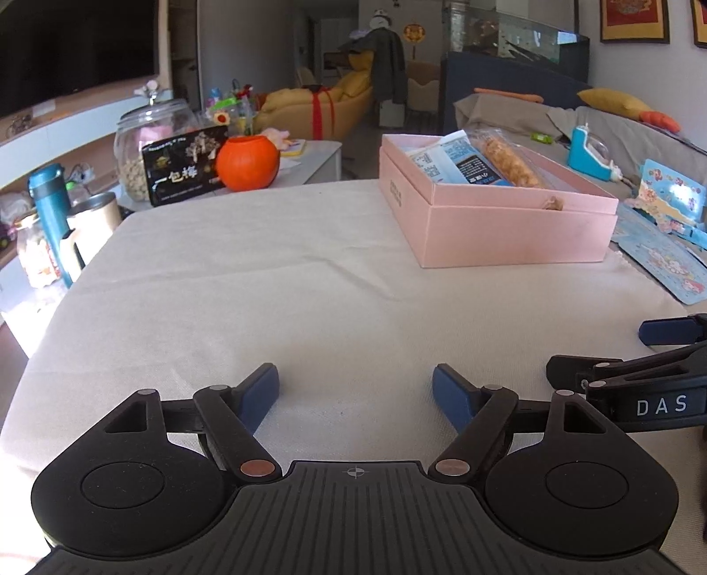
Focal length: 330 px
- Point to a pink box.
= (513, 230)
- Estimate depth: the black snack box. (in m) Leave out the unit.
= 0.712
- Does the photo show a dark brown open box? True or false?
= False.
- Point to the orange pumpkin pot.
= (248, 162)
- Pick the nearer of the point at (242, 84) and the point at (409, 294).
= point at (409, 294)
